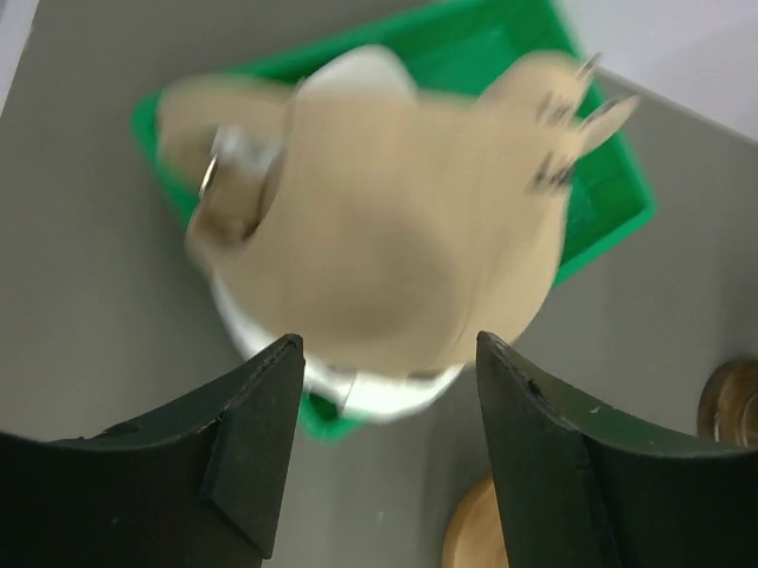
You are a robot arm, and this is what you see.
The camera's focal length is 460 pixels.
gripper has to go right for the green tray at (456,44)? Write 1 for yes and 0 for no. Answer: 1
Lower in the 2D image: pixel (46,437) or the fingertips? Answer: pixel (46,437)
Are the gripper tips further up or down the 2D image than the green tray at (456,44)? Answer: down
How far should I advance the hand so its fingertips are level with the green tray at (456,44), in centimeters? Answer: 37.4
